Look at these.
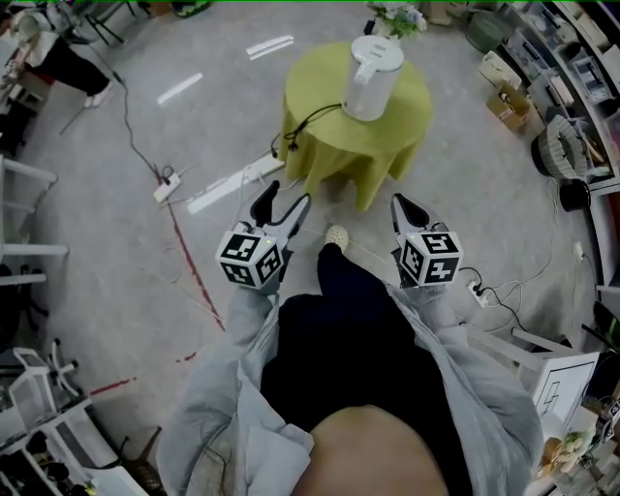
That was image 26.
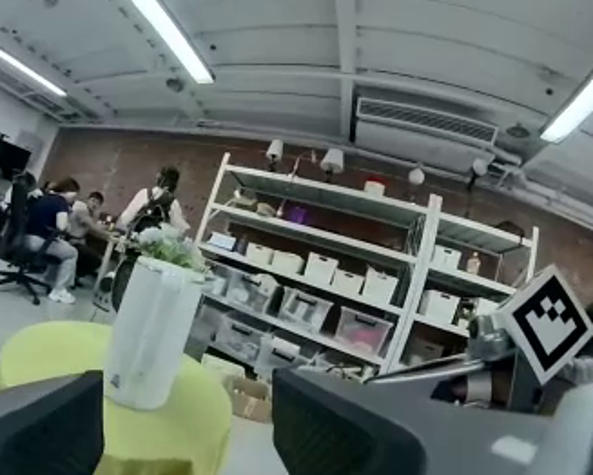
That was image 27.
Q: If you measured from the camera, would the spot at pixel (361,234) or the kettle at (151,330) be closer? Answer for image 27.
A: the kettle at (151,330)
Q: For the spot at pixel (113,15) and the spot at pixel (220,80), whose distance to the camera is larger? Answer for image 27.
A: the spot at pixel (220,80)
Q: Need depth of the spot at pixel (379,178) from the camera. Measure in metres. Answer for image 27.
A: approx. 3.05 meters
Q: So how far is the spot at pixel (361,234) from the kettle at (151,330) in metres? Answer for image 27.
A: approx. 2.74 meters
